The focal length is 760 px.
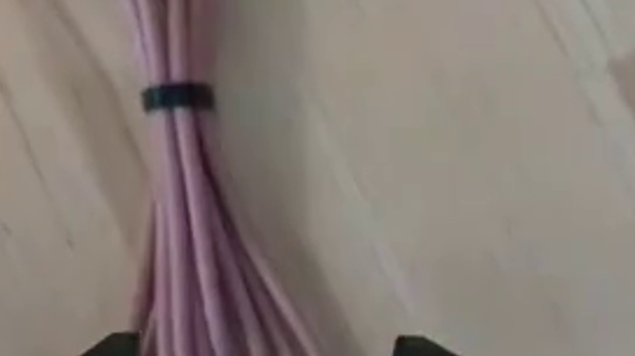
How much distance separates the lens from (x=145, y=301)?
13.7 centimetres

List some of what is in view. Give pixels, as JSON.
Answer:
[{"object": "pink cable", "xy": [205, 247]}]

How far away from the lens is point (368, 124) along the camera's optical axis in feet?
0.480

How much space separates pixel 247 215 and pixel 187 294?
0.74 inches

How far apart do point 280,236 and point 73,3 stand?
61 mm

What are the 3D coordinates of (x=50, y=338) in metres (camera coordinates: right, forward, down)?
(-0.051, 0.137, 0.031)

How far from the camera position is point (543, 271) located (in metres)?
0.145

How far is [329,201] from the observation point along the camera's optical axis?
144 millimetres

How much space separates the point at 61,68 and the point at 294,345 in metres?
0.069

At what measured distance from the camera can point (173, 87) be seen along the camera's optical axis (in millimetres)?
131

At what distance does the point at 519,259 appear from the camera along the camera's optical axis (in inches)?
5.71

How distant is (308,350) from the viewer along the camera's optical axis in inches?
5.42

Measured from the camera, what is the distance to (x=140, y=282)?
0.451ft

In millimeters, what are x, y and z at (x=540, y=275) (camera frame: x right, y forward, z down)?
(40, 145, 18)

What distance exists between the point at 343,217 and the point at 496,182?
29mm
